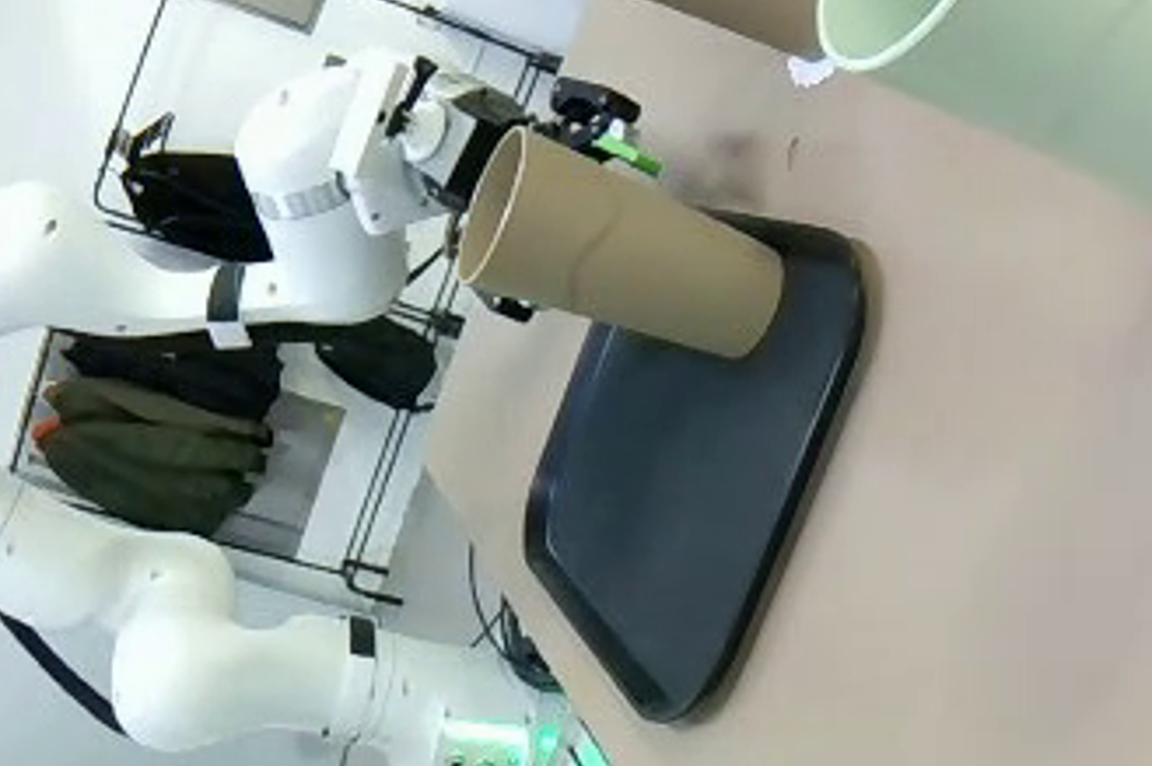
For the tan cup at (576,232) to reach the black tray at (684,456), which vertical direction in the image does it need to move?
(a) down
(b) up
(a)
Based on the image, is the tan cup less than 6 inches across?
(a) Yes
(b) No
(a)
